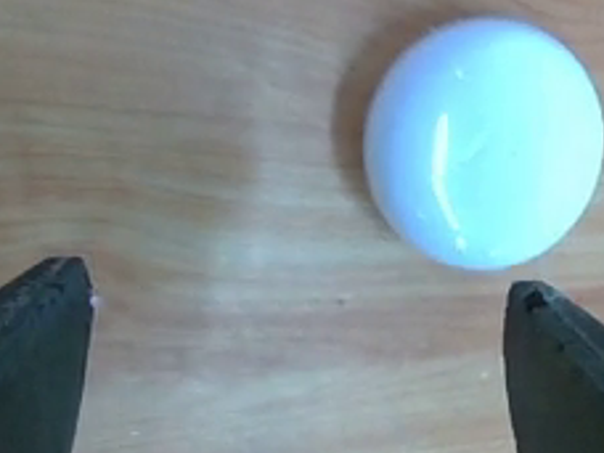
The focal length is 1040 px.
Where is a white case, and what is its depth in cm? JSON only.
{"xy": [483, 141], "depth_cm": 19.6}
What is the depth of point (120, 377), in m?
0.199
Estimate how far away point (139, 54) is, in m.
0.191
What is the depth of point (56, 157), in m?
0.189
